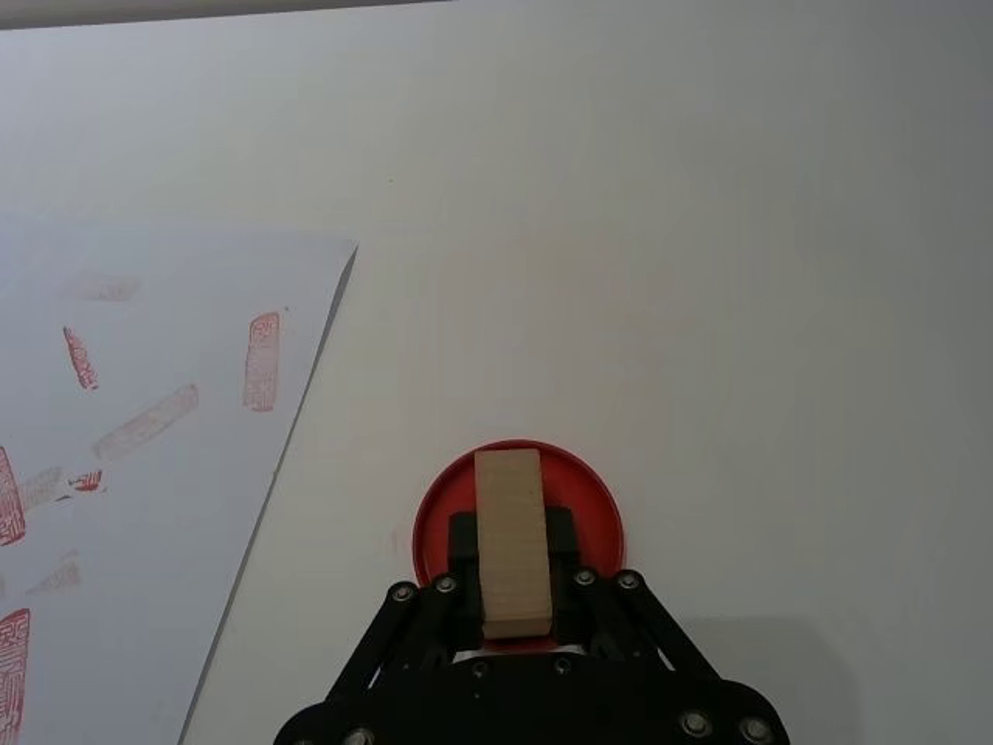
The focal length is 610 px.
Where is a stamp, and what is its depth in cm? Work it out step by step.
Location: (512, 540)
Endpoints: (506, 451), (518, 637)
Apparent size = sqrt((518 - 506)^2 + (637 - 451)^2) = 186 px
Physical size ≈ 4.7 cm
Depth = focal length * physical size / apparent size = 610 * 4.7 / 186 = 15.4 cm
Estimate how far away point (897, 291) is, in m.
0.218
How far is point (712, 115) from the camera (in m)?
0.265
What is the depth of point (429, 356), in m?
0.227
